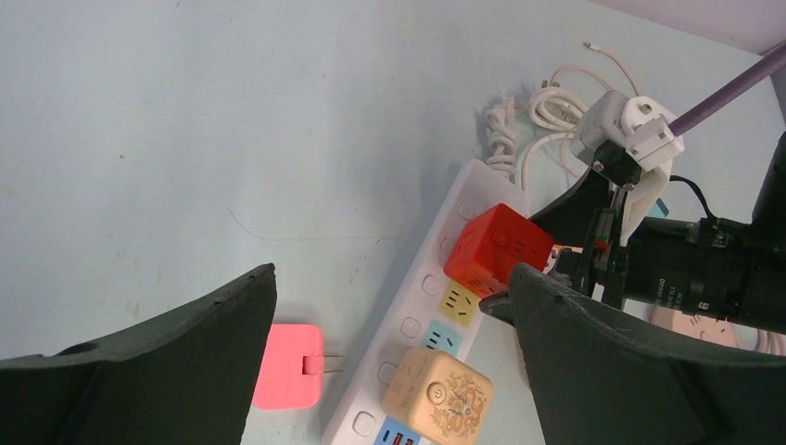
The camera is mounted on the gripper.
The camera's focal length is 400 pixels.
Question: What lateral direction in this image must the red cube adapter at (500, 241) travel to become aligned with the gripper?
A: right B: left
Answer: B

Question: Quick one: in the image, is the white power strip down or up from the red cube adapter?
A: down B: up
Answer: A

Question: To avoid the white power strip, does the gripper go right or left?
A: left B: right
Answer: A

